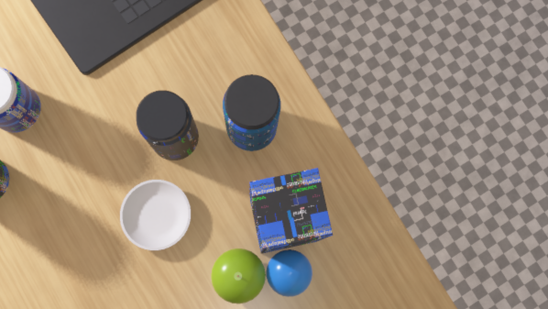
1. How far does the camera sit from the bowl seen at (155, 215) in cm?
89.4
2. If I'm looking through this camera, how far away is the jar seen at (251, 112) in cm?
77.1
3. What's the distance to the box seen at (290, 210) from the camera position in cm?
71.4
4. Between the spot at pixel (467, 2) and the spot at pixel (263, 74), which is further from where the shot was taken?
spot at pixel (467, 2)
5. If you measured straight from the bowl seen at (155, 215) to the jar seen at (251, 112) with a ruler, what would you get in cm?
21.5
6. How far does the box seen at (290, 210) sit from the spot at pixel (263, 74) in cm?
27.4
